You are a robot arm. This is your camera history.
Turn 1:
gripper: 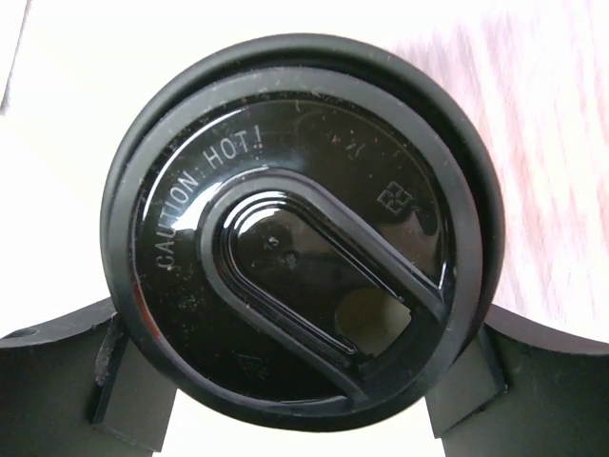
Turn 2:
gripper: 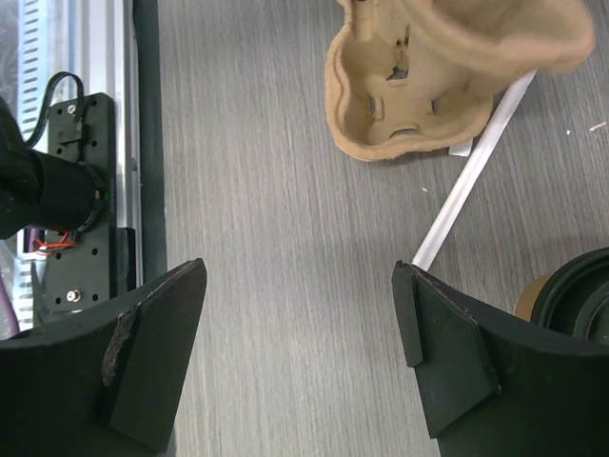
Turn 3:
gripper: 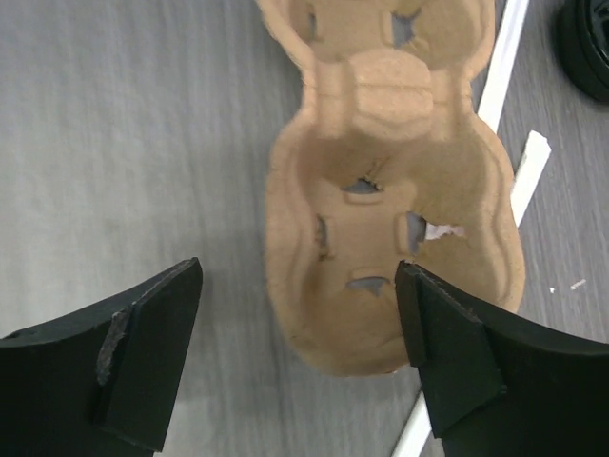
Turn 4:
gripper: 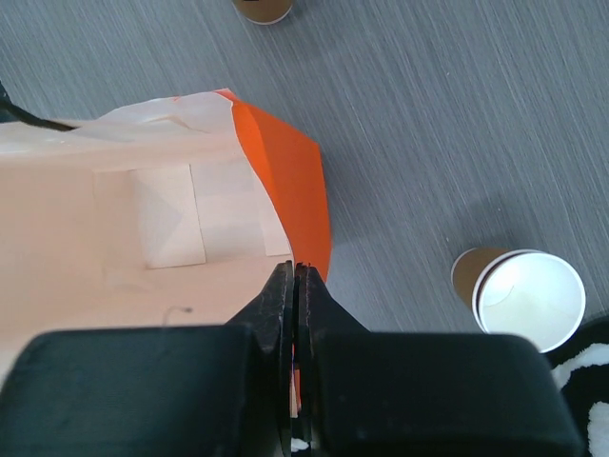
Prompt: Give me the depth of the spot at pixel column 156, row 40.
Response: 0.387 m

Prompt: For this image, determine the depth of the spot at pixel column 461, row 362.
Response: 0.032 m

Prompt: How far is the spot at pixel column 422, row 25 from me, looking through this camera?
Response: 0.382 m

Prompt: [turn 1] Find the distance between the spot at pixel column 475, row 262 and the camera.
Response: 0.069 m

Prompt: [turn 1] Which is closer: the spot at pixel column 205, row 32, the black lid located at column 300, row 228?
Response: the black lid located at column 300, row 228

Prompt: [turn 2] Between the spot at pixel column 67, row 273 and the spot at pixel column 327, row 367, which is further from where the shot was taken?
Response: the spot at pixel column 67, row 273

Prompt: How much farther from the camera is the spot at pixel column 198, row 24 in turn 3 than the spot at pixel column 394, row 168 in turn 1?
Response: 0.104 m

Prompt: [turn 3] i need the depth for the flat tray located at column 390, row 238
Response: 0.181 m

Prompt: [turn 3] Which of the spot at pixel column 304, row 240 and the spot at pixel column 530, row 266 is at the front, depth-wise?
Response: the spot at pixel column 304, row 240

